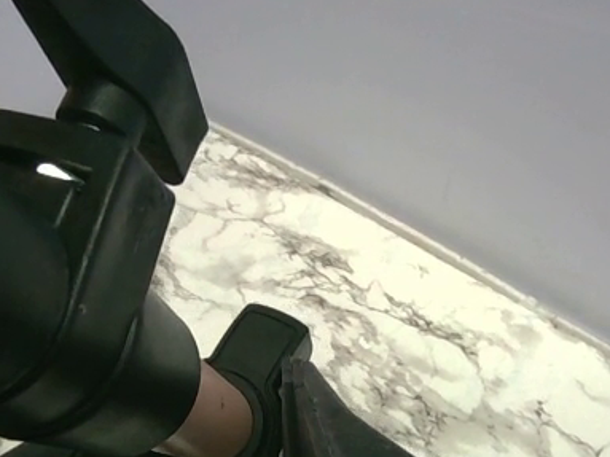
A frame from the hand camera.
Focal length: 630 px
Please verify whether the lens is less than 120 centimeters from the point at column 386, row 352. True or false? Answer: True.
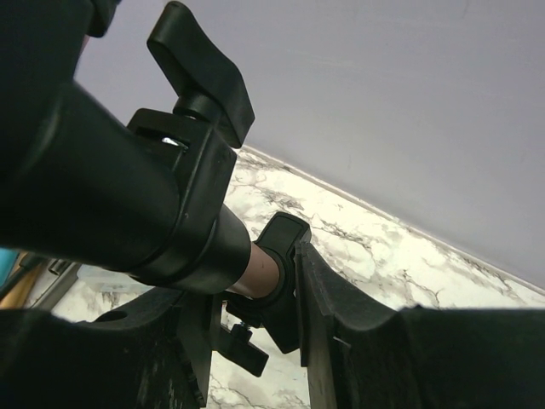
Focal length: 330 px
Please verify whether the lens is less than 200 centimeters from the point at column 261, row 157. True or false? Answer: True.
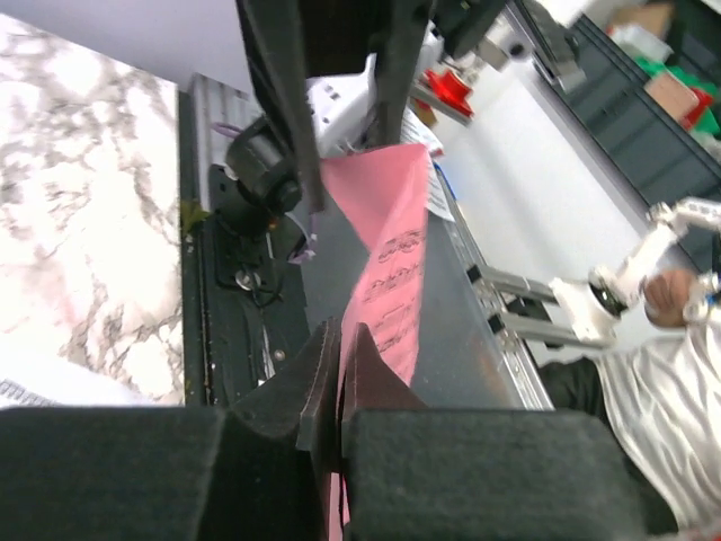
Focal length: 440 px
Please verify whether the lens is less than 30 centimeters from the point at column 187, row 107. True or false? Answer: False.
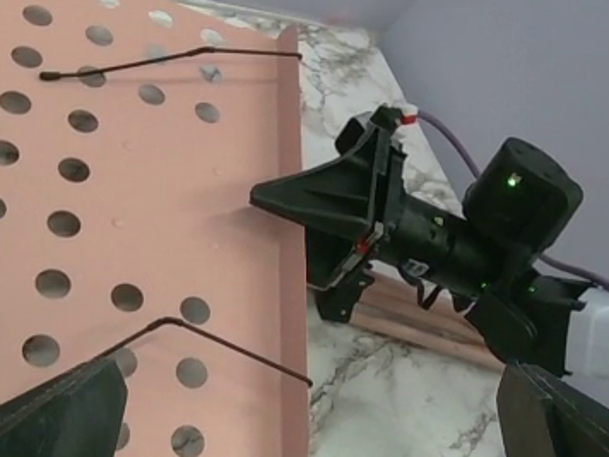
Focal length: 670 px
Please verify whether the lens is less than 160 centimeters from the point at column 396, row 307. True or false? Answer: True.
